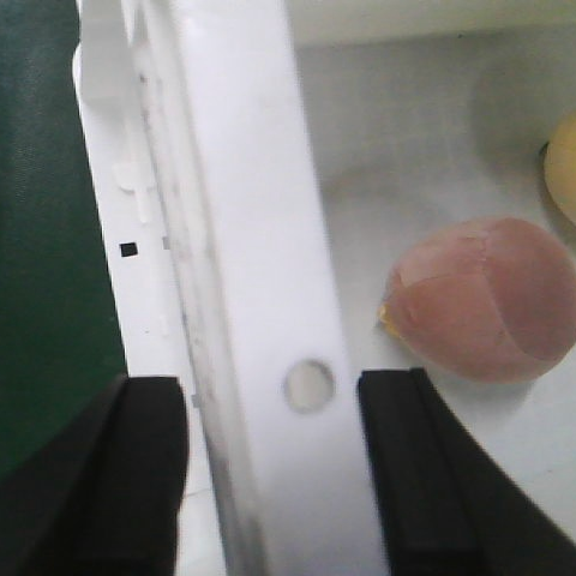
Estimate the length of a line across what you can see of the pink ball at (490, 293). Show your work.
Physical size ≈ 7.5 cm
Edges: (451, 371), (526, 222)
Size in pixels = √((526 − 451)² + (371 − 222)²) = 167 px
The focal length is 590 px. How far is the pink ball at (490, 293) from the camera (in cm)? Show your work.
Distance = focal length × physical size ÷ size in pixels = 590 × 7.5 ÷ 167 = 26.5 cm
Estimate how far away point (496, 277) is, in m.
0.25
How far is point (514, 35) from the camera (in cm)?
34.2
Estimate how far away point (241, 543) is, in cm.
8.2
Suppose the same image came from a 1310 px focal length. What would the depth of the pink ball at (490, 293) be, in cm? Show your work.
Distance = focal length × physical size ÷ size in pixels = 1310 × 7.5 ÷ 167 = 58.8 cm
